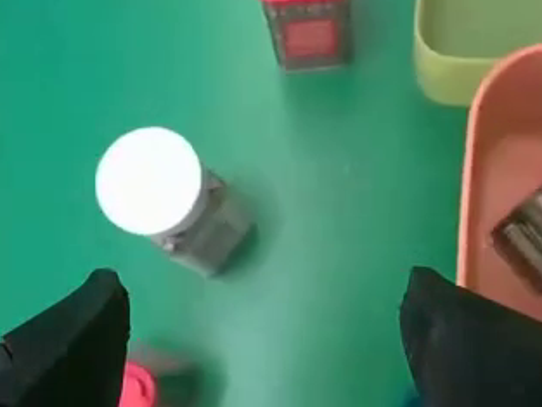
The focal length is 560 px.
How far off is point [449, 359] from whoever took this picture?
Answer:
8.9 cm
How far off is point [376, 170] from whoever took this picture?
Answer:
33.3 cm
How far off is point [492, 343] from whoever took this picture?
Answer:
7.9 cm
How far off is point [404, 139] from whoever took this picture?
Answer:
33.6 cm
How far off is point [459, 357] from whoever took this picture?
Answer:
8.6 cm
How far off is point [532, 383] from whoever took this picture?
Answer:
7.1 cm
